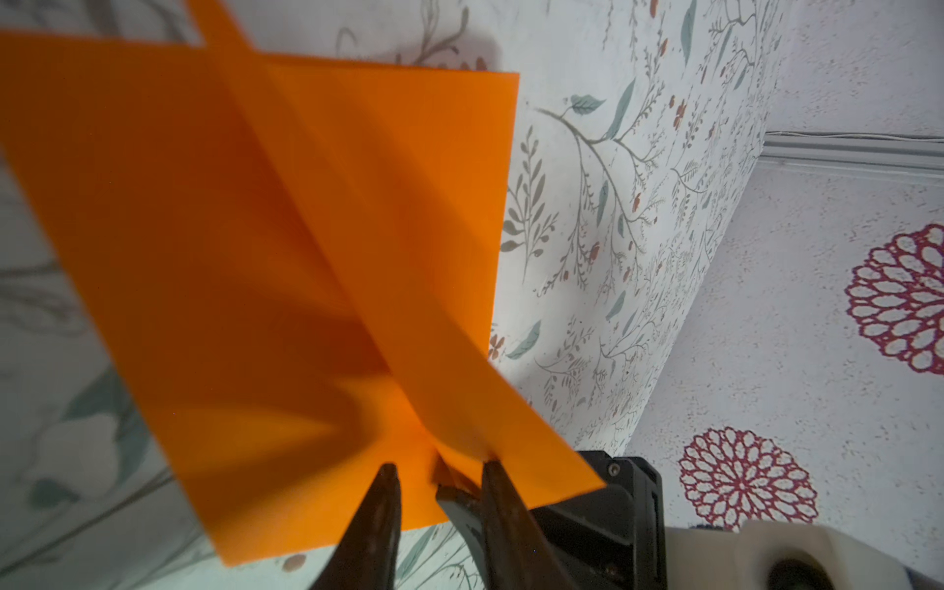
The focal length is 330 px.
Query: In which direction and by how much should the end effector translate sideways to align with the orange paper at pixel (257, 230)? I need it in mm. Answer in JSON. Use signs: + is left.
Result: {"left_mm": 34}
